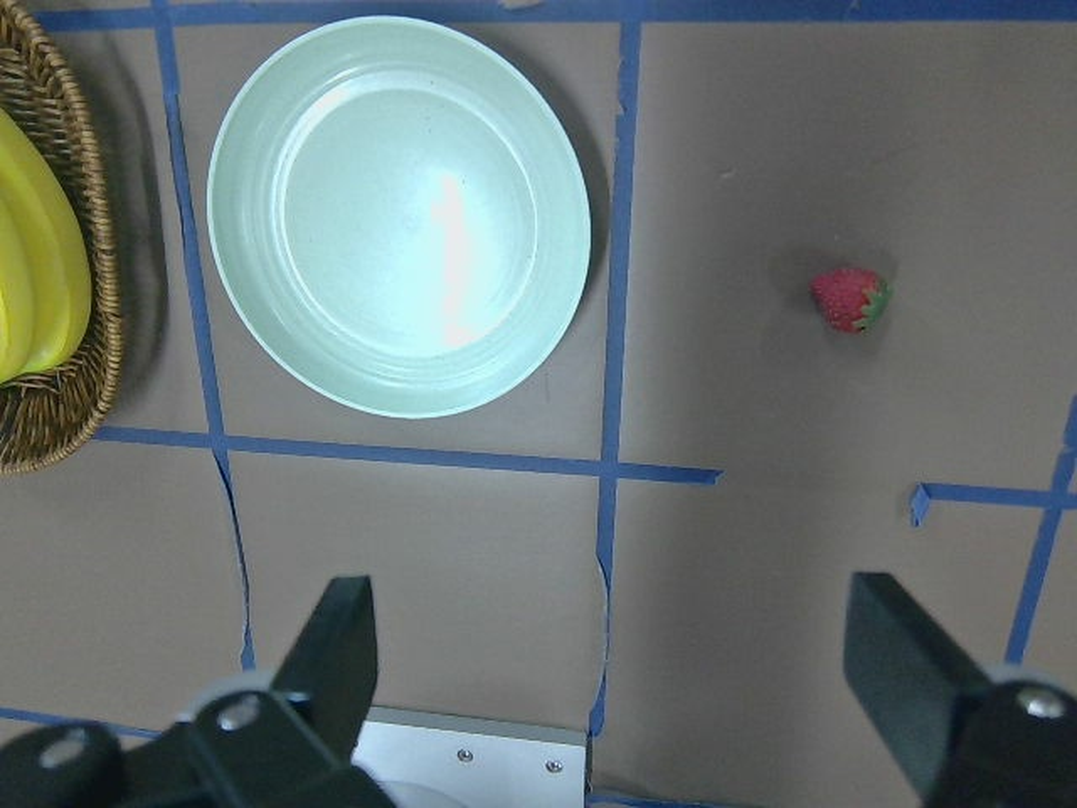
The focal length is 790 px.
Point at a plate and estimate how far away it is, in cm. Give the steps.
Position in the image: (397, 201)
Edge pixels: (209, 217), (588, 217)
Size in the image = 588 - 209 = 379 px
True size ≈ 19.4 cm
Distance = focal length * true size / size in the image = 790 * 19.4 / 379 = 40.4 cm
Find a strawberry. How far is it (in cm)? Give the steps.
Position in the image: (850, 295)
Edge pixels: (828, 272), (875, 320)
Size in the image = sqrt((875 - 828)^2 + (320 - 272)^2) = 67 px
True size ≈ 3.3 cm
Distance = focal length * true size / size in the image = 790 * 3.3 / 67 = 38.9 cm
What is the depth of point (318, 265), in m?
0.420
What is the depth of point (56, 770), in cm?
8.8
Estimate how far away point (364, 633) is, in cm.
13.6
